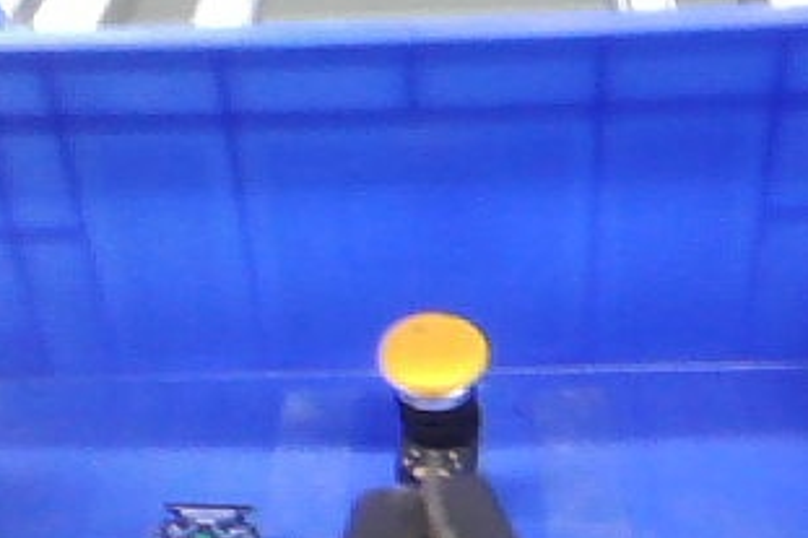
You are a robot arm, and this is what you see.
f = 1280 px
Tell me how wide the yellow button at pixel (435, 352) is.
Close to 3.9 centimetres.
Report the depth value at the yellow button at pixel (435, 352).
That's 44.4 centimetres.
